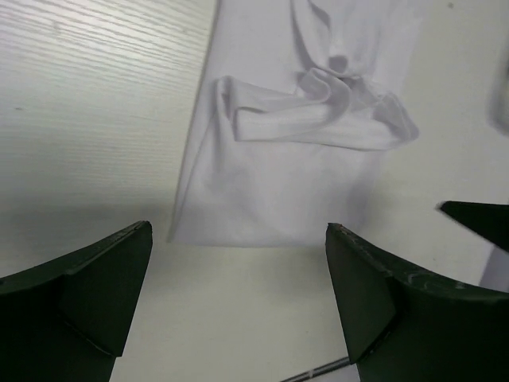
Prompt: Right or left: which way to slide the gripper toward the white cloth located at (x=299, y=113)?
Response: right

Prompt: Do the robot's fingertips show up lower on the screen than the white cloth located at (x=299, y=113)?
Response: yes

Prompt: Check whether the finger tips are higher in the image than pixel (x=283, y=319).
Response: yes

